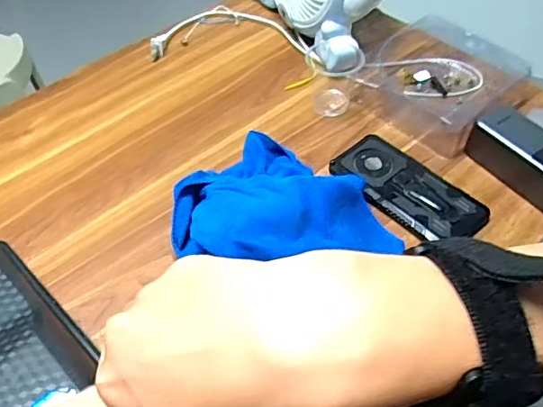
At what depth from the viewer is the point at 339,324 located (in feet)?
0.54

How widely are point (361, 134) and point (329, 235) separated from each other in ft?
0.61

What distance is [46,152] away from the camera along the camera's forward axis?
0.63 meters

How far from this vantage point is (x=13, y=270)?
481mm

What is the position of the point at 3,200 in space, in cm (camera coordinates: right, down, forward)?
(-31.0, -0.4, 57.7)

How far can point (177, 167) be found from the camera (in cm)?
60.8

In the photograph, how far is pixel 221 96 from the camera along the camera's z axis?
691mm

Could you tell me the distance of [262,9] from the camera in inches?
32.76

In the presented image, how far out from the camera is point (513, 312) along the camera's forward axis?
0.18 meters

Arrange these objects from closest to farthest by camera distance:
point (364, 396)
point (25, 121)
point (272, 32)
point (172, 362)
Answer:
point (364, 396), point (172, 362), point (25, 121), point (272, 32)

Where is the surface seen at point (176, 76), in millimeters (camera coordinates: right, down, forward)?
(-133, -180, 716)

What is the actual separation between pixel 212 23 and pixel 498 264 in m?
0.72

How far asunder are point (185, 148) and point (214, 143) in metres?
0.04

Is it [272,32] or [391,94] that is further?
[272,32]

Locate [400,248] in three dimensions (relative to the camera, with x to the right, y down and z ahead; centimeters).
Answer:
(12.9, 4.5, 52.4)

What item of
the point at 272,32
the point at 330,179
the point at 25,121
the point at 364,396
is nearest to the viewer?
the point at 364,396

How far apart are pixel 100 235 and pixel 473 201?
0.40 meters

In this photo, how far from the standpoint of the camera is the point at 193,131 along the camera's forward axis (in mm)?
644

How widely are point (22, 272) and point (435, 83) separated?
559 mm

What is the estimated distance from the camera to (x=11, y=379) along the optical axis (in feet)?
1.28

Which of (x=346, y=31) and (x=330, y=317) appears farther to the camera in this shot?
(x=346, y=31)

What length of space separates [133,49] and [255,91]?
210mm

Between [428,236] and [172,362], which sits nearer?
[172,362]
